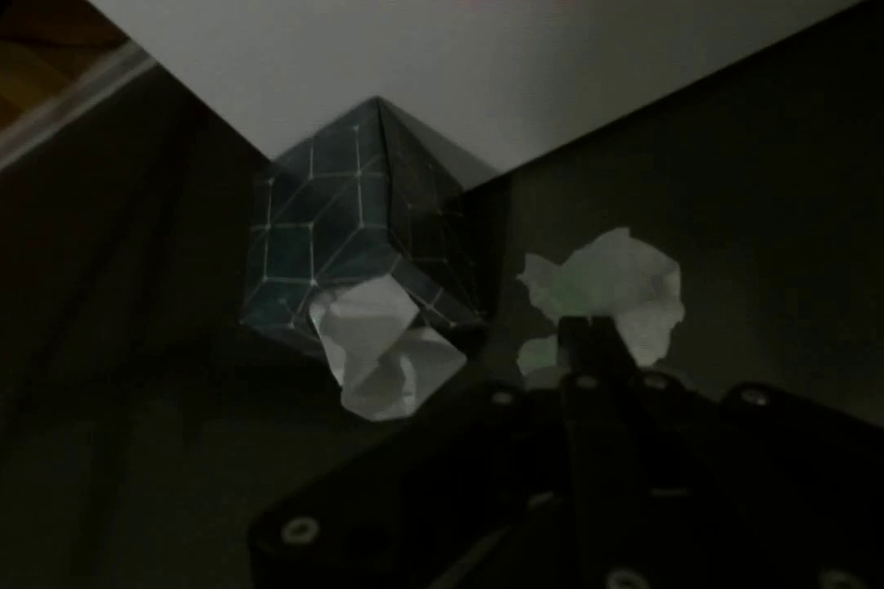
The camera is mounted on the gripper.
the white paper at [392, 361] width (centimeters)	8.8
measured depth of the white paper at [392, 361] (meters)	0.372
